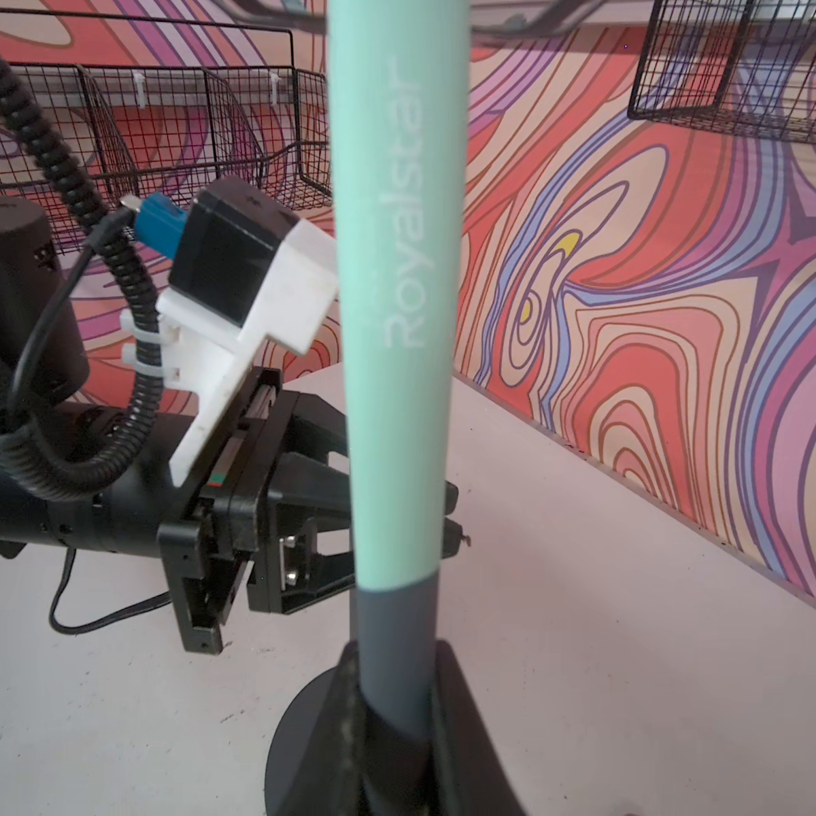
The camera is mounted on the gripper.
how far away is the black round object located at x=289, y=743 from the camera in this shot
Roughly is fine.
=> 34 cm
